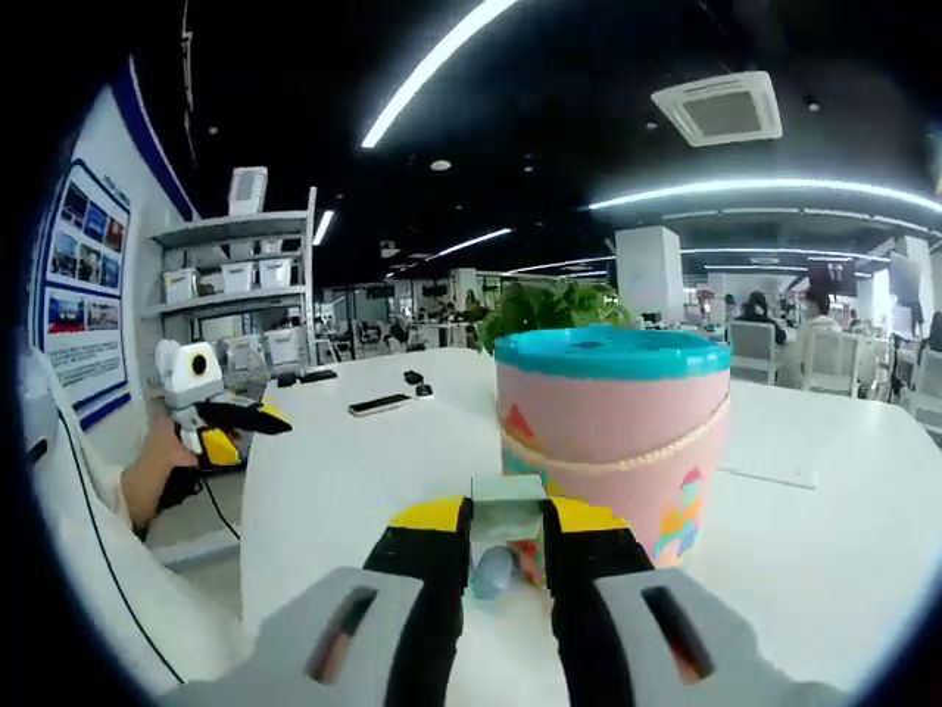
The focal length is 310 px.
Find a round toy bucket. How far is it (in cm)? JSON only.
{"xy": [613, 413], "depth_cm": 16.1}
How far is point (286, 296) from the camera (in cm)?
190.5
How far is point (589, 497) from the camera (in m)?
0.17
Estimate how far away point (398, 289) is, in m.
5.98
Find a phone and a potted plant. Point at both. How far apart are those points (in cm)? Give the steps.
Phone: at (384, 404), depth ≈ 74.5 cm
Potted plant: at (540, 305), depth ≈ 59.7 cm
Difference across the image ≈ 43.0 cm
Depth difference = 74.5 - 59.7 = 14.8 cm
Distance = √(difference across the image² + depth difference²) = √(43.0² + 14.8²) = 45.5 cm
